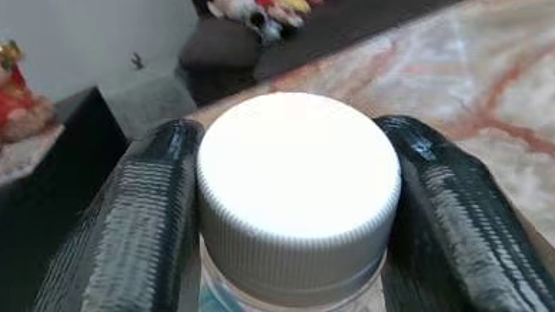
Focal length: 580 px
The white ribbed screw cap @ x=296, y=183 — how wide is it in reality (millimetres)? 27 millimetres.
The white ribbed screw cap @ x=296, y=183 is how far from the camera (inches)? 3.2 inches.
